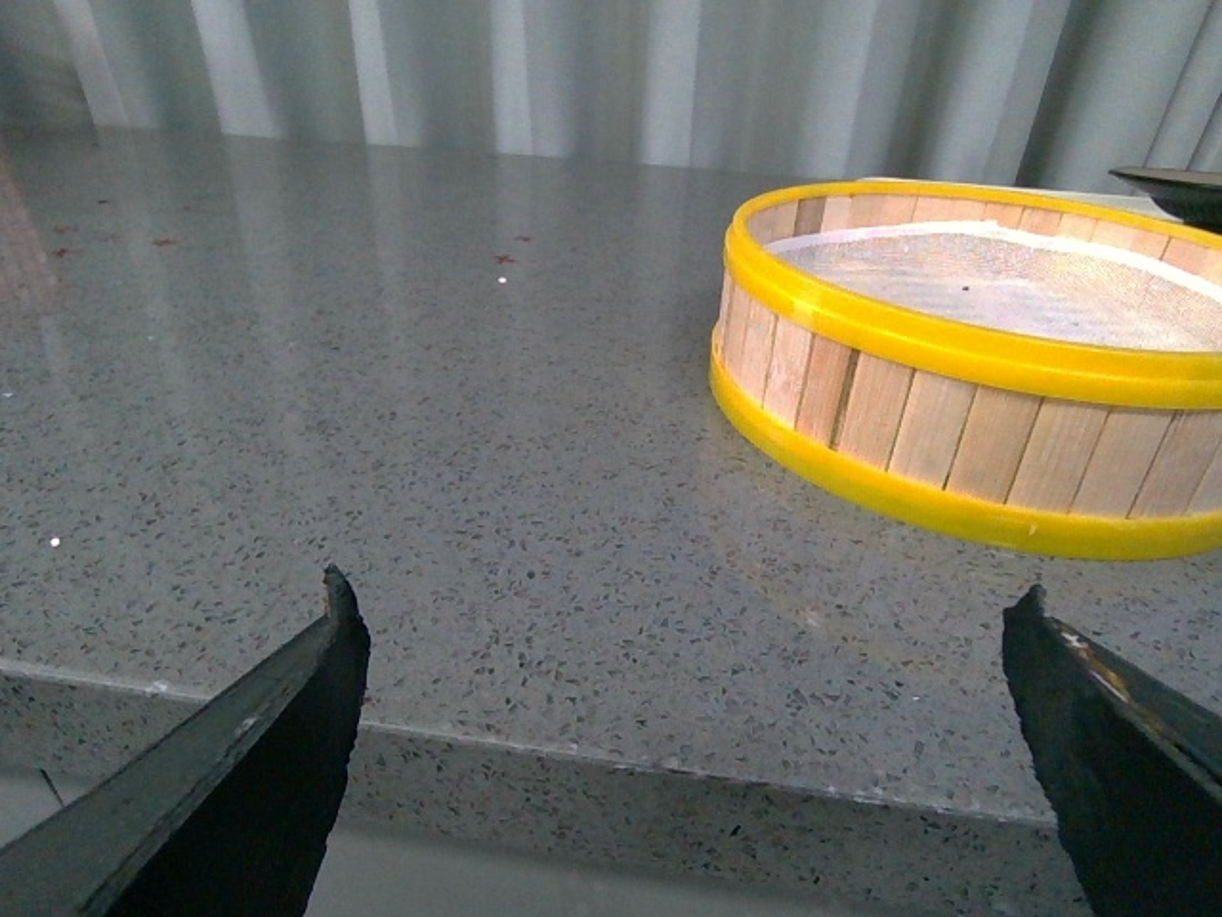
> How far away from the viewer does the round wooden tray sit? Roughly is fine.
22 cm.
